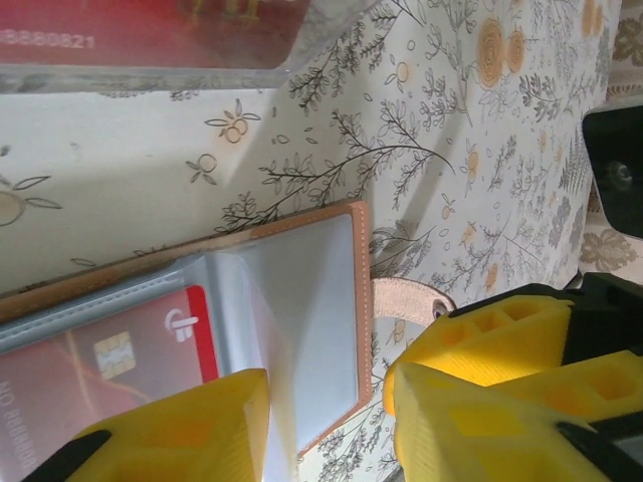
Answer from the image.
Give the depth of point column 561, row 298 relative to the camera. 13.0 cm
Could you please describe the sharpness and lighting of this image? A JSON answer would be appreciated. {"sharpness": "slightly soft, though the main shapes and patterns are clear", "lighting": "fairly bright, with soft shadows on the patterned cloth"}
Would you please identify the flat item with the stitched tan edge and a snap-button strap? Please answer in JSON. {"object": "an open card holder or wallet with clear plastic sleeves"}
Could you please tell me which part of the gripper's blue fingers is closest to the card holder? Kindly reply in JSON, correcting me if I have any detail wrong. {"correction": "The gripper's fingers are yellow, not blue.", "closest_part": "The tip of the left finger, which overlaps the card holder in the view."}
